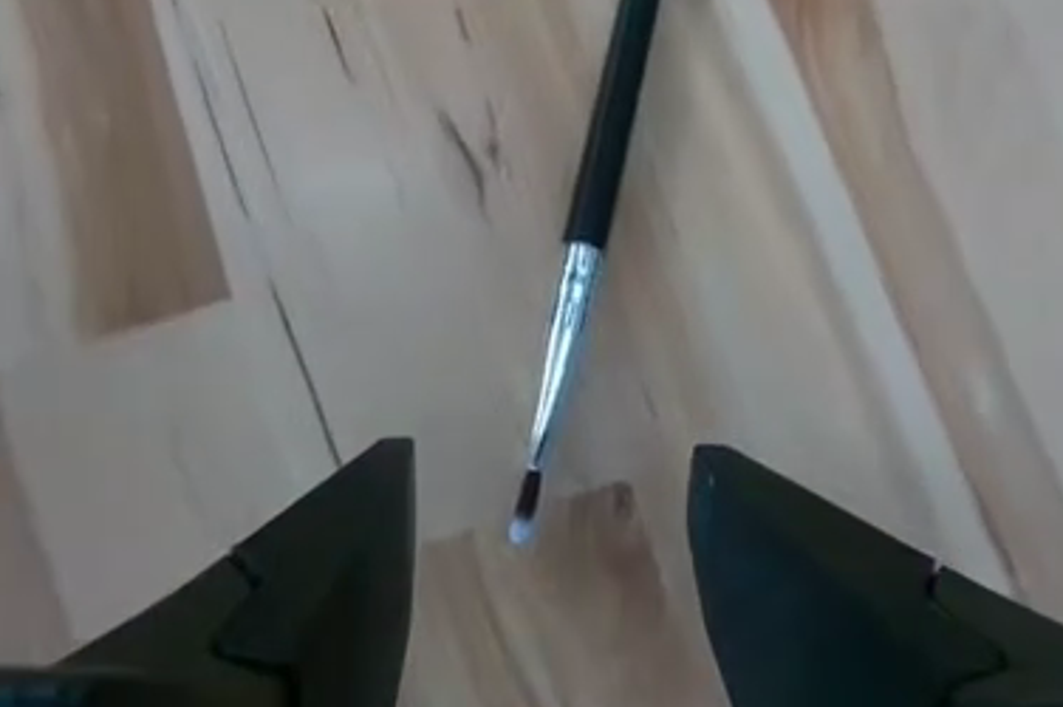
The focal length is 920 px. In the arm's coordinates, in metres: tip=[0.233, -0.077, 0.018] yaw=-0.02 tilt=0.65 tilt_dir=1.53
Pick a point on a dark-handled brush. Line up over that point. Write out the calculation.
Dark-handled brush: at (640, 7)
Spot straight below the gripper: (547, 513)
Offset right in the picture ~ 0.015 m
Offset up in the picture ~ 0.072 m
Picture right, in the arm's axes = (cos(yaw), sin(yaw)) = (cos(-0.02), sin(-0.02)) = (1.000, -0.020)
Picture up, in the arm's axes = (-sin(yaw), cos(yaw)) = (0.020, 1.000)
Move = offset right * picture right + offset up * picture up = 0.015 * (1.000, -0.020) + 0.072 * (0.020, 1.000) = (0.016, 0.072) m
New position = tip + move = (0.233, -0.077) + (0.016, 0.072) = (0.249, -0.005) m
Length of the move = sqrt(0.016**2 + 0.072**2) = 0.074 m
Already lined up (within 0.02 m)? 0.074 >= 0.02, so no
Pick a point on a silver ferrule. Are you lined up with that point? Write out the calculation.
Silver ferrule: at (583, 264)
Spot straight below the gripper: (547, 513)
Offset right in the picture ~ 0.005 m
Offset up in the picture ~ 0.034 m
Picture right, in the arm's axes = (cos(yaw), sin(yaw)) = (cos(-0.02), sin(-0.02)) = (1.000, -0.020)
Picture up, in the arm's axes = (-sin(yaw), cos(yaw)) = (0.020, 1.000)
Move = offset right * picture right + offset up * picture up = 0.005 * (1.000, -0.020) + 0.034 * (0.020, 1.000) = (0.006, 0.034) m
New position = tip + move = (0.233, -0.077) + (0.006, 0.034) = (0.239, -0.043) m
Length of the move = sqrt(0.006**2 + 0.034**2) = 0.035 m
Lined up (within 0.02 m)? 0.035 >= 0.02, so no
